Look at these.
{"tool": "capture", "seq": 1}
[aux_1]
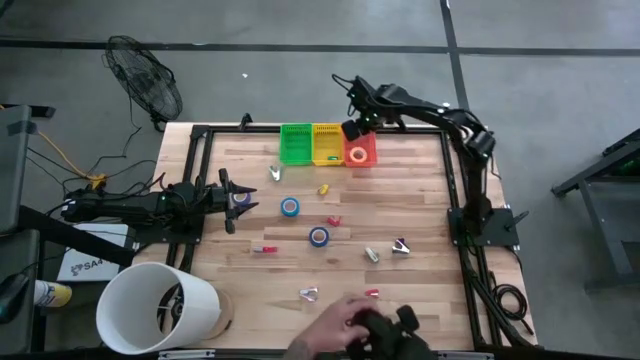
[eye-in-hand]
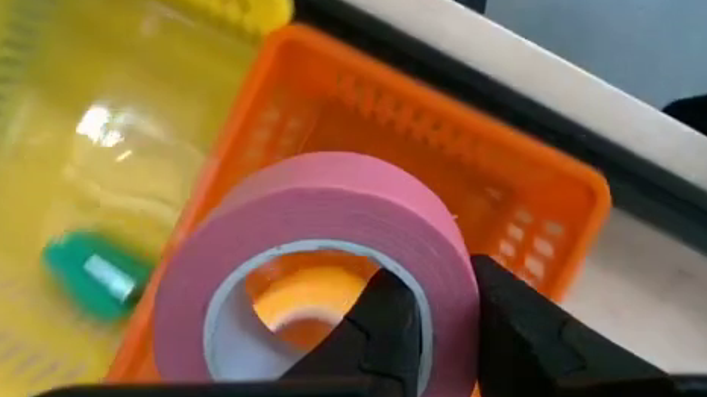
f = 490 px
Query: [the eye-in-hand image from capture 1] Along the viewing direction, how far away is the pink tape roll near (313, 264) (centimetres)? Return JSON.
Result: {"value_cm": 18.8}
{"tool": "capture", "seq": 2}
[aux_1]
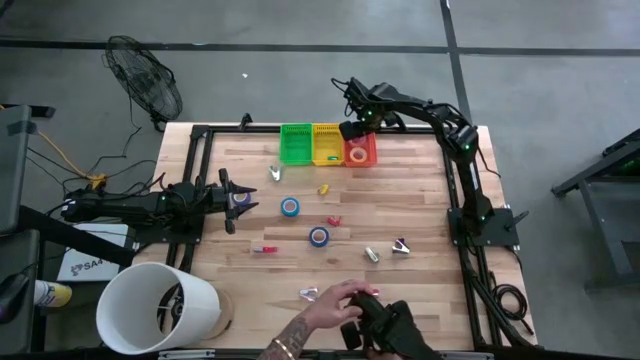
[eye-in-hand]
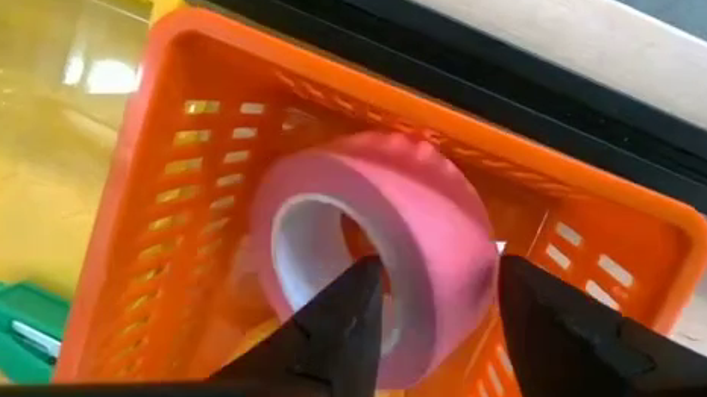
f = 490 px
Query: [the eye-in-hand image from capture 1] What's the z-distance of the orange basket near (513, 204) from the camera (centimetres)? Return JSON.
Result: {"value_cm": 18.2}
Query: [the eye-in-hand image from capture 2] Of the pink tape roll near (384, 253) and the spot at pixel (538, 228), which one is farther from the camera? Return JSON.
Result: {"value": "spot at pixel (538, 228)"}
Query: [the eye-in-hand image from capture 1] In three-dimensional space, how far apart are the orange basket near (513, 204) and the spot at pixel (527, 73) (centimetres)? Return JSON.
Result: {"value_cm": 5.2}
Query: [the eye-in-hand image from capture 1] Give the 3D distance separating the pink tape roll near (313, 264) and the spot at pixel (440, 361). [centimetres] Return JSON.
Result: {"value_cm": 10.4}
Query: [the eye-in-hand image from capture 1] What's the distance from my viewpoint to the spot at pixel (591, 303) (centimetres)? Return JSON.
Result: {"value_cm": 19.7}
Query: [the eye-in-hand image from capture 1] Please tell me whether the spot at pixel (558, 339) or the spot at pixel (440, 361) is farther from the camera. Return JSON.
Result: {"value": "spot at pixel (440, 361)"}
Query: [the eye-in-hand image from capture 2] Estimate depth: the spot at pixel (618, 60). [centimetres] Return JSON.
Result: {"value_cm": 12.5}
